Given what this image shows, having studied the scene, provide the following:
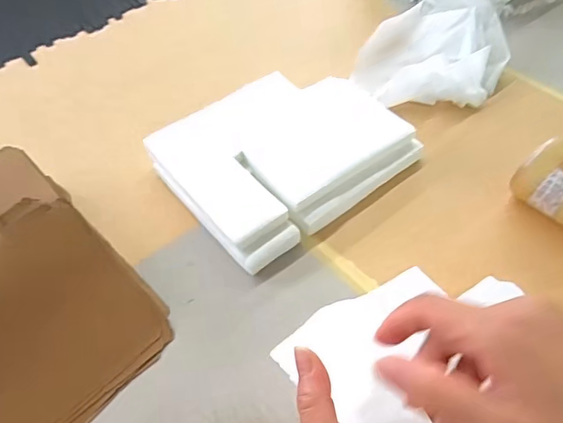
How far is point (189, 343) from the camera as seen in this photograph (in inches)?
15.75

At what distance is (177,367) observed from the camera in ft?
1.268

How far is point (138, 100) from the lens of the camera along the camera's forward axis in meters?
0.618

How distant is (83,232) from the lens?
0.407m

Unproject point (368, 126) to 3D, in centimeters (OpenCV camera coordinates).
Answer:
(9.4, -9.1, 50.4)

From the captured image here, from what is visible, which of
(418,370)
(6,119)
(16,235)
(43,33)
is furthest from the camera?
(43,33)

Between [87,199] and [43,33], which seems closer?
[87,199]

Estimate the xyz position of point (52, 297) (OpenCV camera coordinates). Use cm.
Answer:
(-18.9, 7.1, 38.6)

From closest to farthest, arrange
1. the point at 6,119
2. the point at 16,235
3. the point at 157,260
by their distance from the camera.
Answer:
the point at 16,235
the point at 157,260
the point at 6,119

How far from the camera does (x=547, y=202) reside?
43.4 cm

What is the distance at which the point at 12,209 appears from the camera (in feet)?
1.317

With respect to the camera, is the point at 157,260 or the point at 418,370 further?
the point at 157,260

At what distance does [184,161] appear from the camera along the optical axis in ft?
1.585

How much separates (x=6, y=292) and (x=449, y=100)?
1.632 feet

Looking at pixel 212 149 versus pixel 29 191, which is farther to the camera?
pixel 212 149

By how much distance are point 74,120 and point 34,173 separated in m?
0.149

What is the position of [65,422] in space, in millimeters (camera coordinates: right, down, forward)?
(-166, 163, 361)

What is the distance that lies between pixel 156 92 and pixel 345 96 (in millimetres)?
259

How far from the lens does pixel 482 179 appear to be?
0.494 m

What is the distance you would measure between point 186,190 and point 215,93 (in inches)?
8.56

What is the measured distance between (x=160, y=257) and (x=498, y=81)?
450 millimetres

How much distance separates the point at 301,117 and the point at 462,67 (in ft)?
0.719

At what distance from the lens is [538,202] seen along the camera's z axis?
445 millimetres
